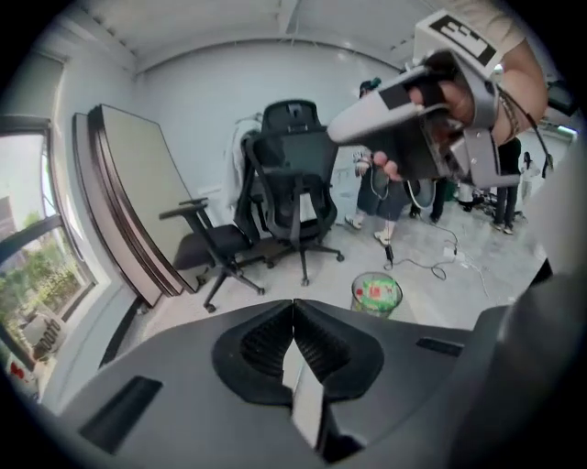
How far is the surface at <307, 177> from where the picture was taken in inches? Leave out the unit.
33.3

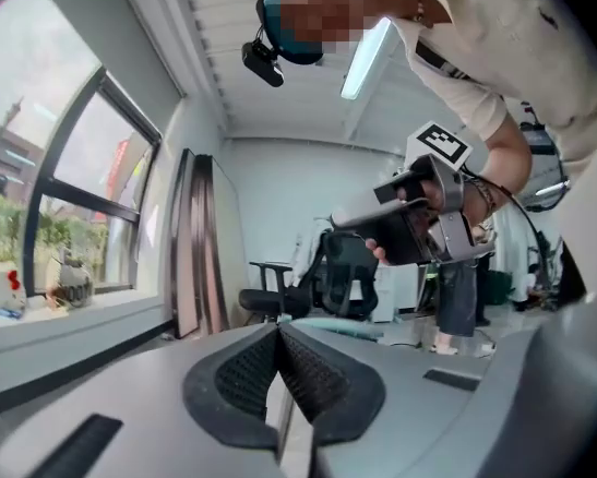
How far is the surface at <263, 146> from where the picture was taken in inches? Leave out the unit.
94.8

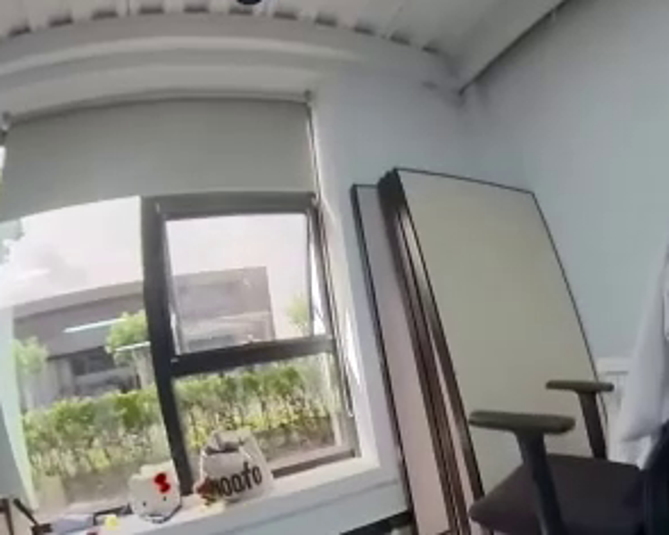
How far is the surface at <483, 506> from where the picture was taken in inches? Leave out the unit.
28.7

